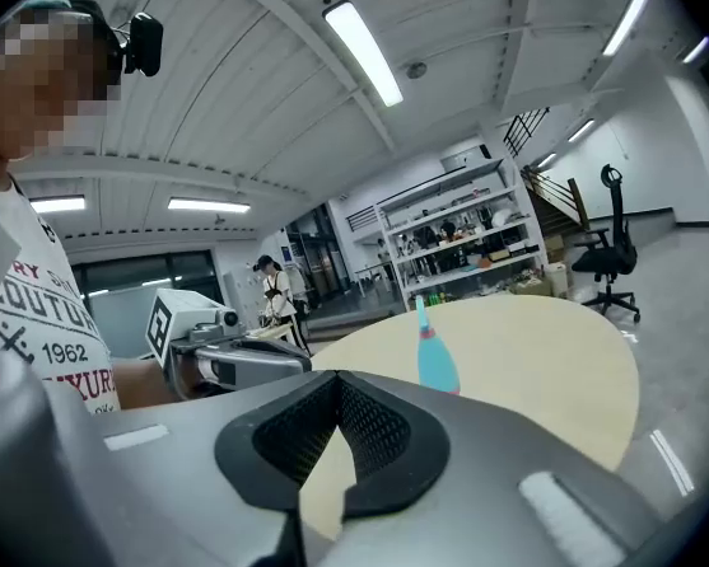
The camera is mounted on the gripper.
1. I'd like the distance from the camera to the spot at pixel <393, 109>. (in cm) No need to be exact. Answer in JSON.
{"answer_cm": 194}
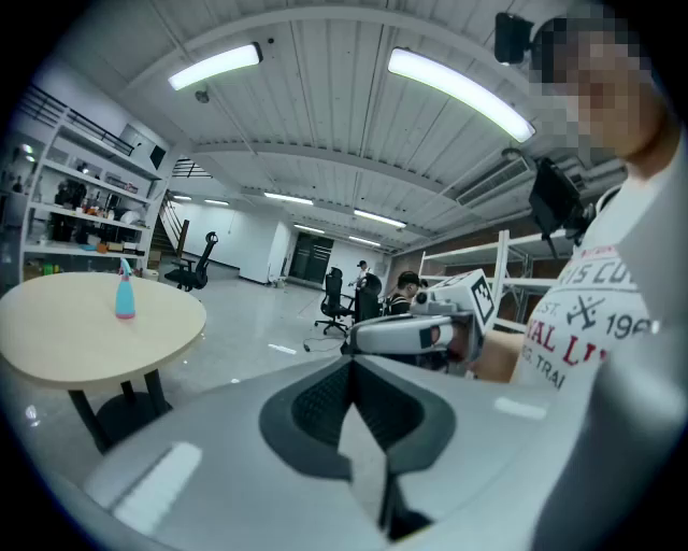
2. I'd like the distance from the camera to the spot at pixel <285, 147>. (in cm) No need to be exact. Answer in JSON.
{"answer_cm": 208}
